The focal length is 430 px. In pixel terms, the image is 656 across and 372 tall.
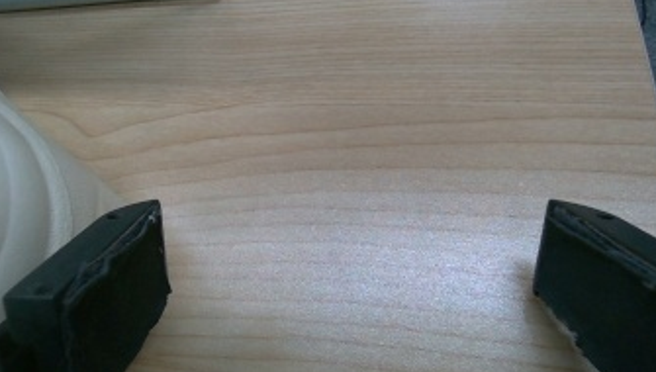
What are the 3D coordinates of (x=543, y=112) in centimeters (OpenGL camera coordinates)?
(6.6, 2.3, -13.3)

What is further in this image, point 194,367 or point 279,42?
point 279,42

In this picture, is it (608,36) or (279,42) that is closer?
(608,36)

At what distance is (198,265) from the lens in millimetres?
129

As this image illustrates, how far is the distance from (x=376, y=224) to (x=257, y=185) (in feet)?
0.136

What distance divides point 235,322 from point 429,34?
12.0 cm

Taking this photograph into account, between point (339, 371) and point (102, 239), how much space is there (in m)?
0.066

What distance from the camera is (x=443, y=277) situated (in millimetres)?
115

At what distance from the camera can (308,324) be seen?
4.53 inches

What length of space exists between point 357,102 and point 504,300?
0.078 m

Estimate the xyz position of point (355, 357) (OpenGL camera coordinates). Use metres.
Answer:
(0.007, -0.044, -0.109)

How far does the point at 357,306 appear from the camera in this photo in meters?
0.115

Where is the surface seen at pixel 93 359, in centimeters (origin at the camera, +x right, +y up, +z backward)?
(-3.7, -2.8, -6.5)

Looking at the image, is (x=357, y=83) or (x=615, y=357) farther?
(x=357, y=83)

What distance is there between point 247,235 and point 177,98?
69mm

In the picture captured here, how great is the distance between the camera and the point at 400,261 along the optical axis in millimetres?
119

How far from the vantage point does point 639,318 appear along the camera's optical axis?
6.2 centimetres

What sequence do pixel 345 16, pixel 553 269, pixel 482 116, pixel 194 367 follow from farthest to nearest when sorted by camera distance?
pixel 345 16
pixel 482 116
pixel 194 367
pixel 553 269

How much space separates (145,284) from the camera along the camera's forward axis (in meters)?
0.083

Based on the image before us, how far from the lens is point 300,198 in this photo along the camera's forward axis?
0.440 ft

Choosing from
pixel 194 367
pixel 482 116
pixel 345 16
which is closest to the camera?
pixel 194 367

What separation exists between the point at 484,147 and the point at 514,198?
1.8cm

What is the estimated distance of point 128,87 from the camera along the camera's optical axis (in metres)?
0.174
